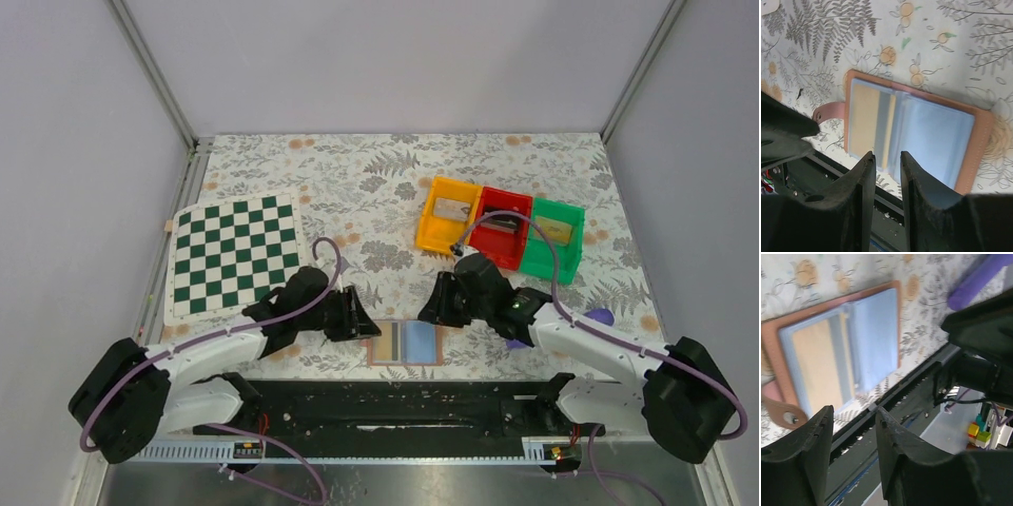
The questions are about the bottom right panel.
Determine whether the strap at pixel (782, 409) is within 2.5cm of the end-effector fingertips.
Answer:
No.
